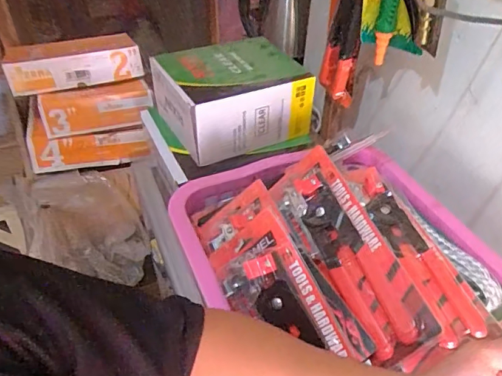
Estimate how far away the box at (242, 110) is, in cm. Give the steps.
Edge pixels: (155, 106), (315, 78)
Physical size: about 24.5 cm
Size in pixels = sqrt((315 - 155)^2 + (106 - 78)^2) = 162 px
Focal length: about 440 px
Depth = focal length * physical size / size in pixels = 440 * 24.5 / 162 = 66.5 cm
